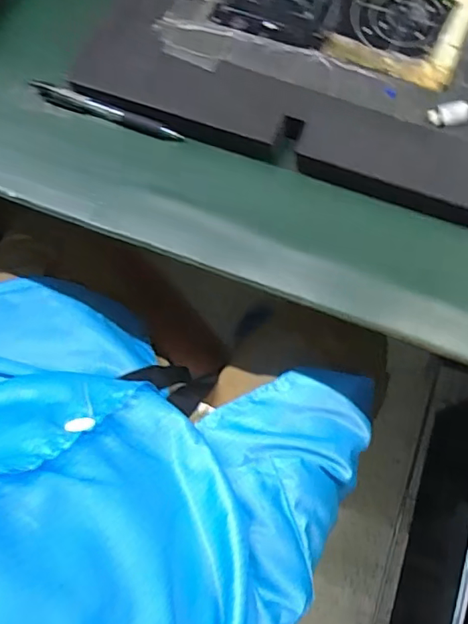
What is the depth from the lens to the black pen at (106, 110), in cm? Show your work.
Edge pixels: (31, 87), (184, 138)
True size across the line of sight: about 13.8 cm
Size in the image = sqrt((184 - 31)^2 + (138 - 87)^2) = 161 px
Focal length: about 510 px
Distance from the camera = focal length * true size / size in the image = 510 * 13.8 / 161 = 43.7 cm
